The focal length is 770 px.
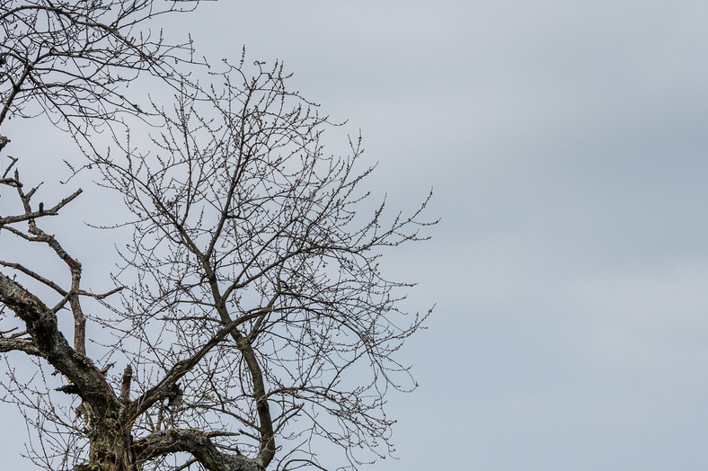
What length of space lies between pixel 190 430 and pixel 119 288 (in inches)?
89.5

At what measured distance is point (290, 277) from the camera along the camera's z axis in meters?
10.7

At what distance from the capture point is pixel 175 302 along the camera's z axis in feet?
35.6

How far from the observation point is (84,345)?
10587 millimetres

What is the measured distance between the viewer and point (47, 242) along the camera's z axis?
10.9 meters

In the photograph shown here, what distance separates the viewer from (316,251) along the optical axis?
35.2 feet

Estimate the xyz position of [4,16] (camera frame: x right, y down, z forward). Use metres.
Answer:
(-4.70, -2.88, 10.32)

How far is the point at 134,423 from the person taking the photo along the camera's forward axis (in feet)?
34.1

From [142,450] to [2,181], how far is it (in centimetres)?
431

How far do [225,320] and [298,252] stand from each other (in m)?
1.47

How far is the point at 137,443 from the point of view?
10.3m

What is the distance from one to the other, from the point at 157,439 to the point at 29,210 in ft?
12.3

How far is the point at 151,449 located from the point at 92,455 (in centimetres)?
81

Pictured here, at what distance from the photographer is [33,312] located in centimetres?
956

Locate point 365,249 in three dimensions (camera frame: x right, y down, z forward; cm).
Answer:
(13, 23, 1071)

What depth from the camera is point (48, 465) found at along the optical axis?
9928 millimetres

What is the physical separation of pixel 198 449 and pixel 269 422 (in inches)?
45.4

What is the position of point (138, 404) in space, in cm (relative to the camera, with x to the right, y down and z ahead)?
(-303, 239, 1039)
